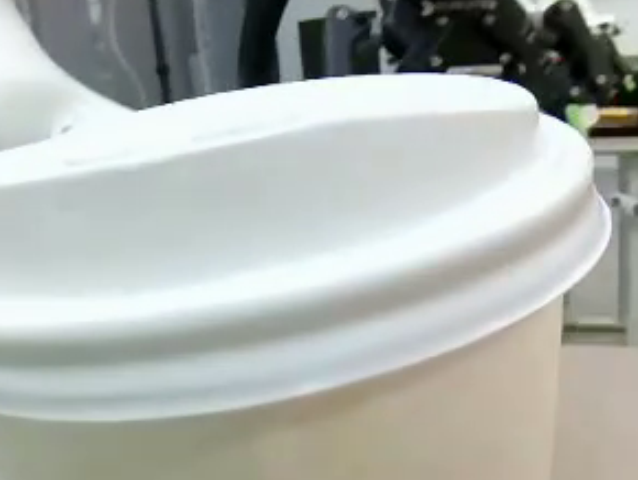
The spot at pixel <597, 355> further away than the spot at pixel <148, 212>? Write 1 for yes and 0 for no. 1
Does the spot at pixel <58, 97> lie beyond 400mm of the camera? Write 1 for yes and 0 for no. 1
Checking: how far is the spot at pixel <487, 5> from my camera right now? Reply in plain English. It's 411mm away.
Determine whether the spot at pixel <555, 93> or the spot at pixel <282, 172> is closer to the camera. Reply in plain English. The spot at pixel <282, 172> is nearer.
